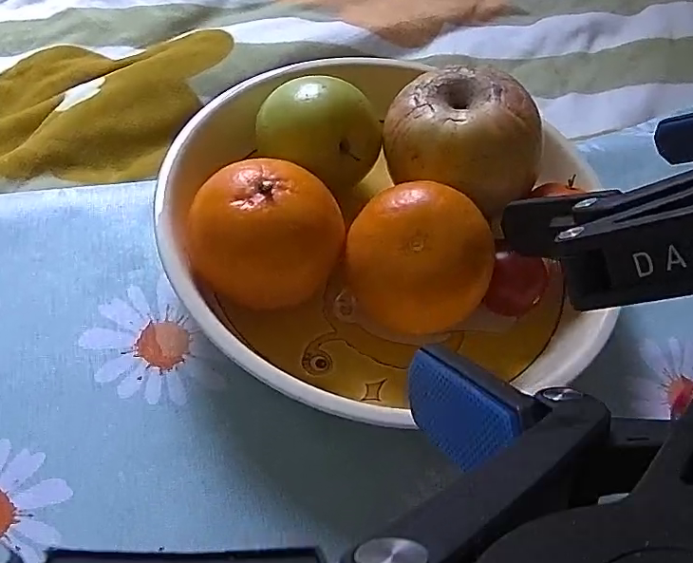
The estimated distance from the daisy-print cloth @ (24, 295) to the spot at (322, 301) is 12.7 centimeters.
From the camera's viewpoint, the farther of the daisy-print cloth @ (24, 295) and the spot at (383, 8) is the spot at (383, 8).
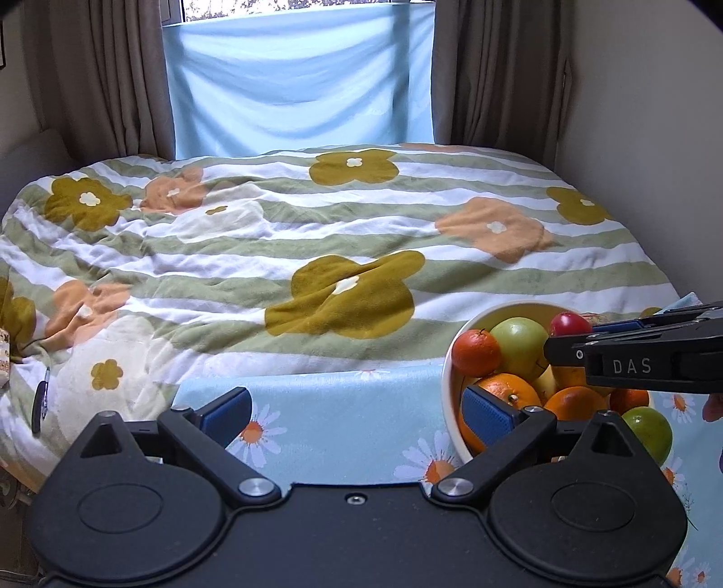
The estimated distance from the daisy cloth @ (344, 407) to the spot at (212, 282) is 51.3 centimeters.
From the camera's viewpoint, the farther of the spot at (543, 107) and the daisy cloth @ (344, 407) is the spot at (543, 107).
